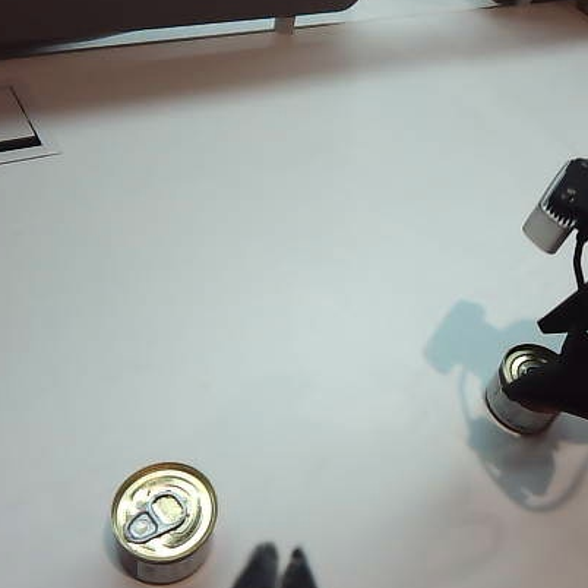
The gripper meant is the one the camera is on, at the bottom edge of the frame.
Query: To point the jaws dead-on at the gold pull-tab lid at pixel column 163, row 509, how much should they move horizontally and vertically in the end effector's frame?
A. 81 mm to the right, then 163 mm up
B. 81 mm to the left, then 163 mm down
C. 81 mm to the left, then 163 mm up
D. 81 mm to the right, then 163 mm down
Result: B
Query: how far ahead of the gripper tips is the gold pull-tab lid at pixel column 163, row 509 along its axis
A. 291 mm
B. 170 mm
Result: B
